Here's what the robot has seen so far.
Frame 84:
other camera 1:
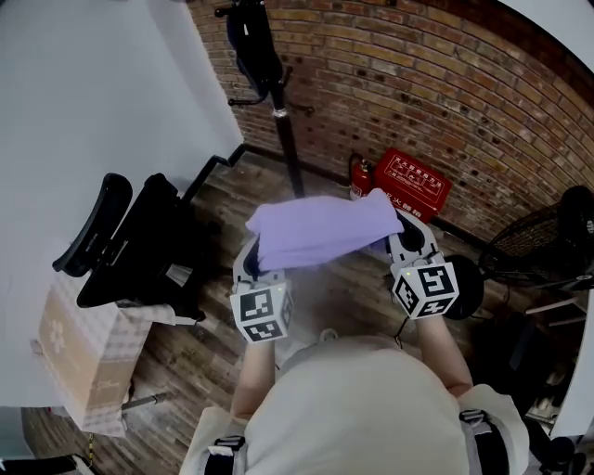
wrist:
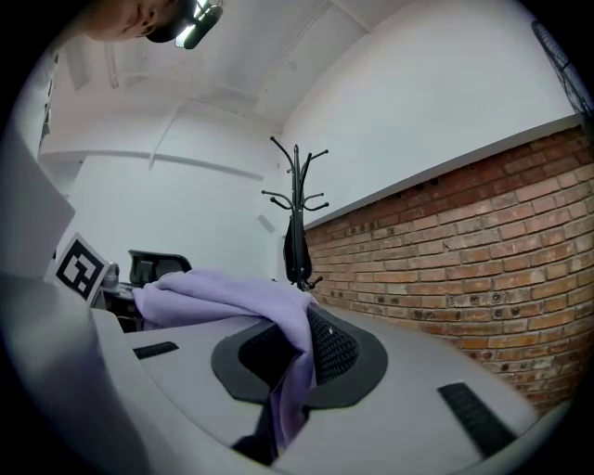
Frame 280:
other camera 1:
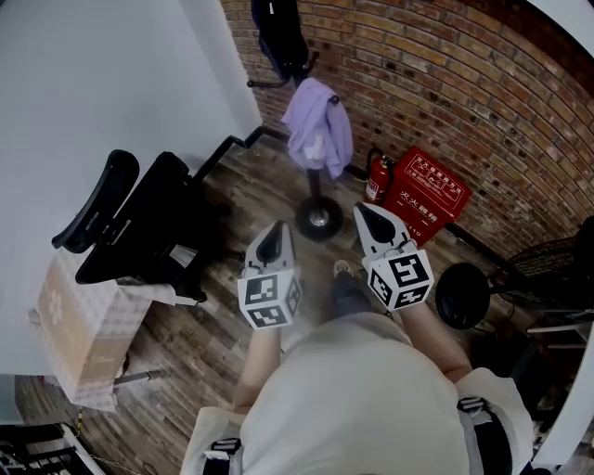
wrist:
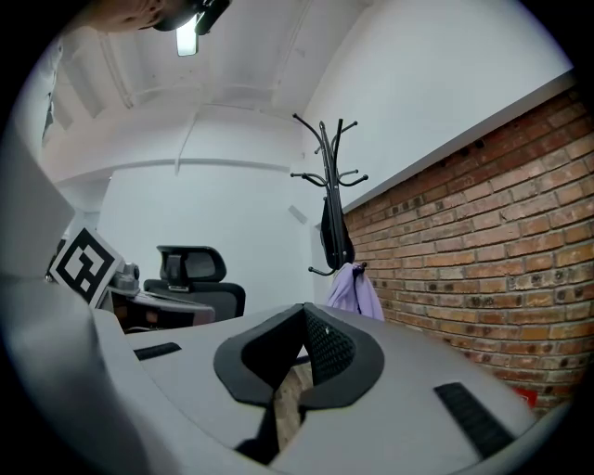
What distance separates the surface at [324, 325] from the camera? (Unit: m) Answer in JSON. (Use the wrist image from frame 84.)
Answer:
{"answer_m": 0.083}
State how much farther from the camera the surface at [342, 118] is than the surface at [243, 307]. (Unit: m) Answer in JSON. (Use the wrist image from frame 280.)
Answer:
{"answer_m": 0.291}
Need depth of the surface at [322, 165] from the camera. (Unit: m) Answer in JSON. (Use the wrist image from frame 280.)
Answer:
{"answer_m": 1.173}
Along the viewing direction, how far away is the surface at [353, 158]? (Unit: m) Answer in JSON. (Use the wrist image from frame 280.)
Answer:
{"answer_m": 0.788}
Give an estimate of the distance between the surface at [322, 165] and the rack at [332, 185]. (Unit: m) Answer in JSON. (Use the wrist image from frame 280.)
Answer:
{"answer_m": 0.815}
